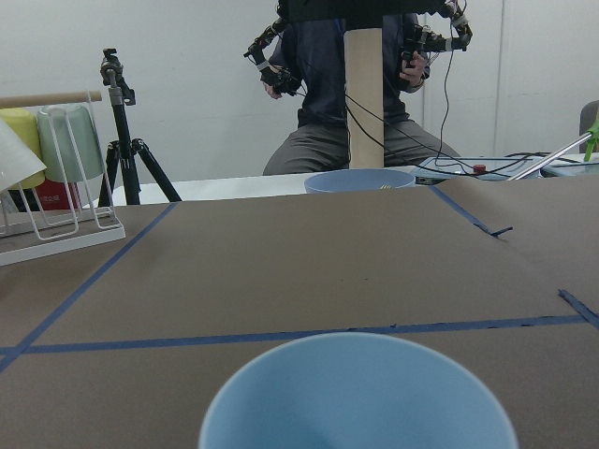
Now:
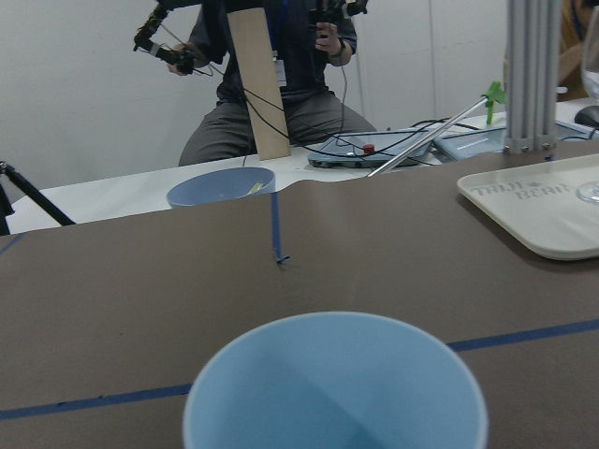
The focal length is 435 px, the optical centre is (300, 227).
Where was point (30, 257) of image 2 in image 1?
[199, 219]
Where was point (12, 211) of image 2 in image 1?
[139, 190]
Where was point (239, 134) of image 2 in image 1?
[323, 152]
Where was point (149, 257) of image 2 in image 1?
[335, 225]
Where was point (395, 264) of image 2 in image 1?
out of view
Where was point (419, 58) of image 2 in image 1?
[483, 103]
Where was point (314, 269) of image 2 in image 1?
[540, 242]
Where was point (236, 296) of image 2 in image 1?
[469, 257]
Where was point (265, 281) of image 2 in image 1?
[491, 248]
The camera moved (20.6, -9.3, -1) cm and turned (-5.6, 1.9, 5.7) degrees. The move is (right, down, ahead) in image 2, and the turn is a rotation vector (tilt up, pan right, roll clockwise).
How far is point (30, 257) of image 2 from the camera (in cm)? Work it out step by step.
Match in image 1: (199, 219)
Lens distortion: small
Without the rotation = (199, 219) rotated by (5.6, -1.9, -5.7) degrees = (181, 187)
Parallax in x = 181 − 30 = 151 px
Pixels from centre = 181 − 300 = -119 px
Depth = (focal length × move right − pixels from centre × move ahead) / parallax = (435 × 20.6 − (-119) × (-1)) / 151 = (8961 − 119) / 151 = 8842 / 151 = 58.6 cm
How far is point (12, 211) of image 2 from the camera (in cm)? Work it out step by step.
Match in image 1: (139, 190)
Lens distortion: small
Without the rotation = (139, 190) rotated by (5.6, -1.9, -5.7) degrees = (115, 163)
Parallax in x = 115 − 12 = 103 px
Pixels from centre = 115 − 300 = -185 px
Depth = (focal length × move right − pixels from centre × move ahead) / parallax = (435 × 20.6 − (-185) × (-1)) / 103 = (8961 − 185) / 103 = 8776 / 103 = 85.2 cm
